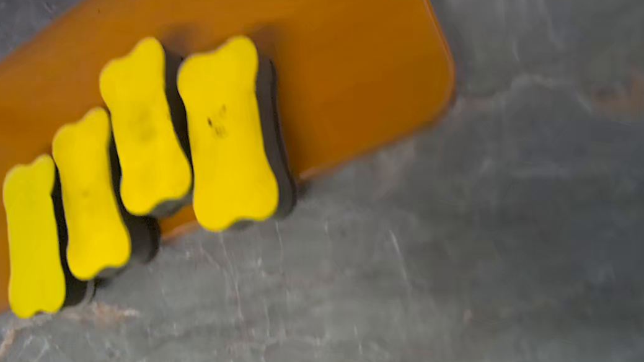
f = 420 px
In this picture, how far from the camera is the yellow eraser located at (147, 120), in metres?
That's 0.182 metres.
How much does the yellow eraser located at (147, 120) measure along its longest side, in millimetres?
Approximately 70 millimetres.
